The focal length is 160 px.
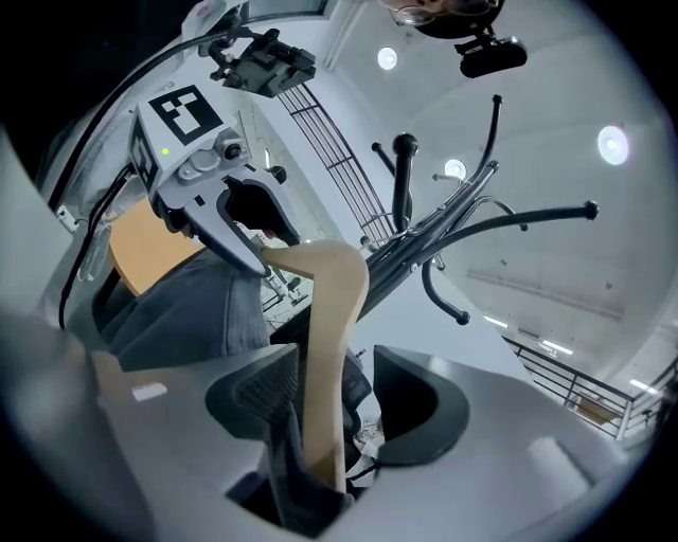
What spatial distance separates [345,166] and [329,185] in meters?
0.629

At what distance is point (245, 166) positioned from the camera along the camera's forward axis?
0.484ft

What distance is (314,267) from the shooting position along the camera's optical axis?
0.453ft

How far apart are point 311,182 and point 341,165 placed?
84.8cm

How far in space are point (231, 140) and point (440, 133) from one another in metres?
4.668

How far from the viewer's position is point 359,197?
12.025 feet

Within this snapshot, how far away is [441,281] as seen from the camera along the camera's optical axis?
2.928 metres

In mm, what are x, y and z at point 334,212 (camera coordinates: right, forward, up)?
(-75, 3542, 1278)

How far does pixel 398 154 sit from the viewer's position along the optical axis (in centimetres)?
11.2

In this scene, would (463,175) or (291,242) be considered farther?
(463,175)

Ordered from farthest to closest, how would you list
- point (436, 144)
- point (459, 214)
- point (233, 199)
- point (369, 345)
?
point (436, 144) → point (369, 345) → point (459, 214) → point (233, 199)

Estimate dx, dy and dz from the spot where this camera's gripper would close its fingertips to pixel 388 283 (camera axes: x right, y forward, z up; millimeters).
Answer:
(65, 70, 36)

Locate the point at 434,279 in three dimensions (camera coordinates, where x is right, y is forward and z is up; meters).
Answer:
(2.014, 3.002, -0.250)

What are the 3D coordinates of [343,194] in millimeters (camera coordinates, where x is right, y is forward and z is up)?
(147, 3550, 1733)

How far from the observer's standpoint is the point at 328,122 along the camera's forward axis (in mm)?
2920

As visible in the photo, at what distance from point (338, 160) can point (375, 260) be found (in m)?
3.997

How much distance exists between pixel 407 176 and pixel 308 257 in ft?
0.382

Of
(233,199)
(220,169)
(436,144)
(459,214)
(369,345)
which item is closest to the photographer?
(220,169)

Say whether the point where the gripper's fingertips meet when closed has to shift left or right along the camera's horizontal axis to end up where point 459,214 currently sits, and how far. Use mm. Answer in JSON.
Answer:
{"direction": "right", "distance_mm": 197}

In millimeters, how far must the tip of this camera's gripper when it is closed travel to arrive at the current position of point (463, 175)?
4461

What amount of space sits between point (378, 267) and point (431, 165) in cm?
477.1

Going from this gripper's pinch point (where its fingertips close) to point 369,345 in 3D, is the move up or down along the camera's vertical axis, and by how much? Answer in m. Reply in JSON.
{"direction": "down", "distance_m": 1.164}

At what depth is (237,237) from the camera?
0.129 m

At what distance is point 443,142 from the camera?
109.43 inches

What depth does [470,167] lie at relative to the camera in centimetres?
272.4

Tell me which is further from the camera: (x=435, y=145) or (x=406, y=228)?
(x=435, y=145)

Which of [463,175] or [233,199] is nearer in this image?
[233,199]
